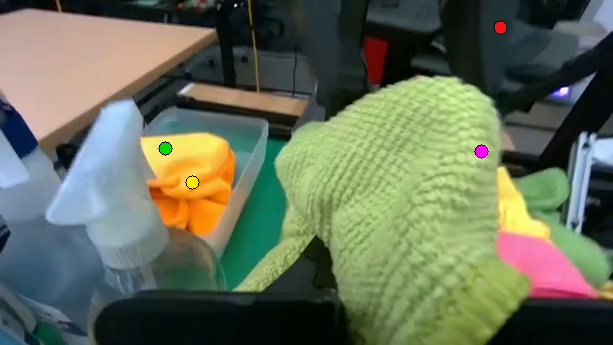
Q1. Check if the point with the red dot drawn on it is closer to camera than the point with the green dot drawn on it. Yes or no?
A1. yes

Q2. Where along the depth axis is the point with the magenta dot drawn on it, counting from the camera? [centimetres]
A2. 6.2 cm

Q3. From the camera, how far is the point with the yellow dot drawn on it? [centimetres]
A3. 35.8 cm

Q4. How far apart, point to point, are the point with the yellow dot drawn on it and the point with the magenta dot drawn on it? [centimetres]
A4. 34.1 cm

